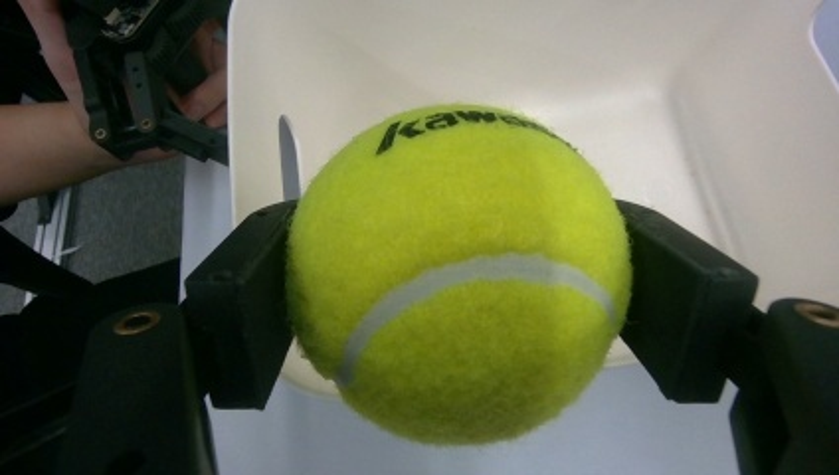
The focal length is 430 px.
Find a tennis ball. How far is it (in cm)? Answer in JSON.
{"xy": [458, 278], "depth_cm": 6.6}
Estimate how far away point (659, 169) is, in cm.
28.1
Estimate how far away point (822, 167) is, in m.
0.207
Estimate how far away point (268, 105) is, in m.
0.183
